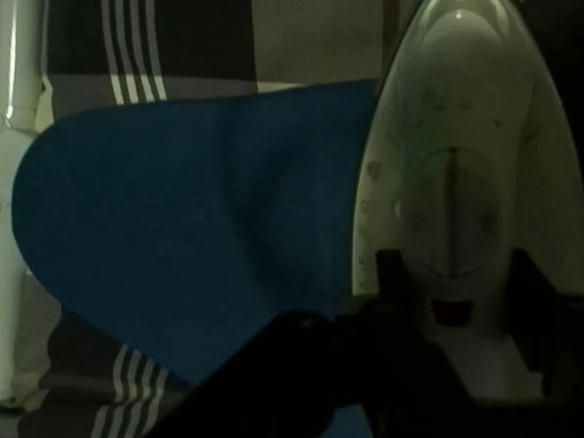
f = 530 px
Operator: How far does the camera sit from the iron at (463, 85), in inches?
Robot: 6 inches
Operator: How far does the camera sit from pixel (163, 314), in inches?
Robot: 13 inches
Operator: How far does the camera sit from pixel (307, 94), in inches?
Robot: 11 inches
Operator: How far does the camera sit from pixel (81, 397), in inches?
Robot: 15 inches
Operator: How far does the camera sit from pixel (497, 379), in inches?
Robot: 6 inches
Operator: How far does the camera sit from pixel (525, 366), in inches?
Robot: 5 inches
